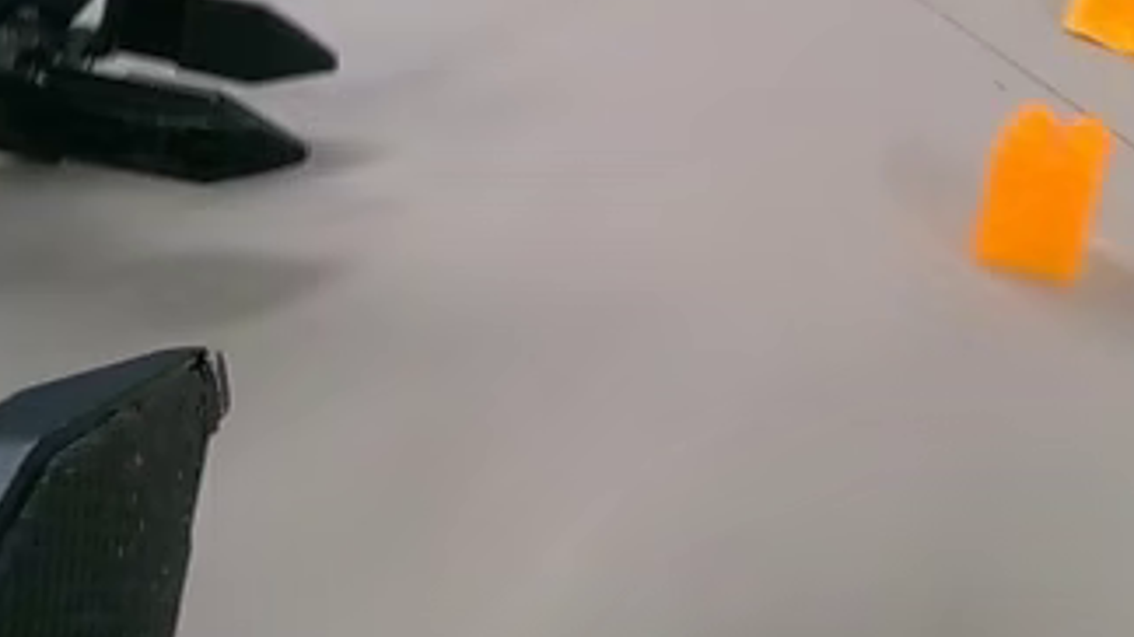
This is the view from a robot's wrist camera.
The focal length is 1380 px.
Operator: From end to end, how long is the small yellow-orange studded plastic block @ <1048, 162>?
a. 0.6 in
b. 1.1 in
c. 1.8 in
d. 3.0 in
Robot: c
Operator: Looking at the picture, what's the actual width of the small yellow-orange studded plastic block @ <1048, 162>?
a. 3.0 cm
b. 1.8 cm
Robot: a
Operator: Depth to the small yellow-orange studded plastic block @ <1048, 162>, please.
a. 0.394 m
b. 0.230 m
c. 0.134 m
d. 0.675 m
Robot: a
